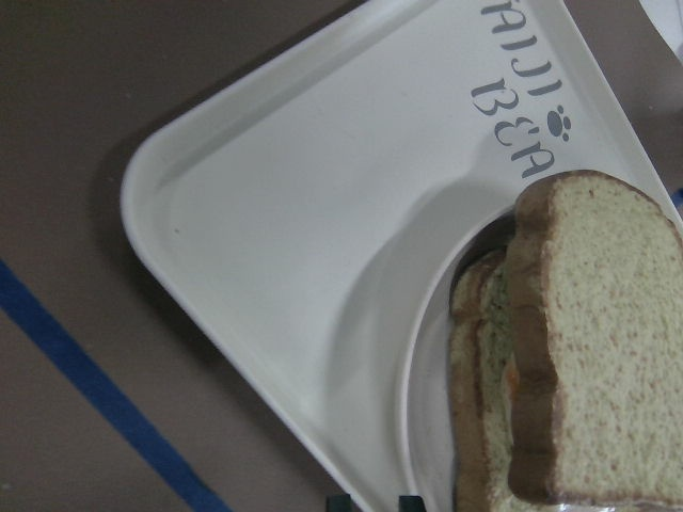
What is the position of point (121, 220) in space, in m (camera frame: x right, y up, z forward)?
(-0.079, 0.014, 0.178)

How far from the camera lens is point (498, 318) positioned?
221 millimetres

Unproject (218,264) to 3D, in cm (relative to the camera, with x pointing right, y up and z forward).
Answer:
(-4.7, -0.2, 18.9)

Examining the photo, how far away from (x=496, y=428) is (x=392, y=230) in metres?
0.097

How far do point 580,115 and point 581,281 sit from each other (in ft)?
0.457

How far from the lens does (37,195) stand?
16.7 cm

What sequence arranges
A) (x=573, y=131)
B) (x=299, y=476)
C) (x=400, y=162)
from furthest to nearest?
(x=573, y=131), (x=400, y=162), (x=299, y=476)

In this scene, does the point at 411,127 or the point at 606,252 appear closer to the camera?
the point at 606,252

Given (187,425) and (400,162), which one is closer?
(187,425)

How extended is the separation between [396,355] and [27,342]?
0.142 meters

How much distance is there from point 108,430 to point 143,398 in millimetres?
15

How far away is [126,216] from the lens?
0.176m

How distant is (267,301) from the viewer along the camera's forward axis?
0.645 feet

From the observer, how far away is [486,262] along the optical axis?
0.762 ft

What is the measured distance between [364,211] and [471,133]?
0.078 meters

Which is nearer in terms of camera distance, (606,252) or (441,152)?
(606,252)

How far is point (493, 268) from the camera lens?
227 mm

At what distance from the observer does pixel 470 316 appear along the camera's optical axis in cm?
22.7

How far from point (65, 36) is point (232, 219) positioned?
3.38 inches

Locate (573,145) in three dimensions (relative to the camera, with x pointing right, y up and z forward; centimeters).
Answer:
(13.5, 6.6, 28.9)

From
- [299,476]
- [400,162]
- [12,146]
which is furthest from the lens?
[400,162]

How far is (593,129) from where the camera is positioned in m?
0.299

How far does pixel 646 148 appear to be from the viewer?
1.055 feet
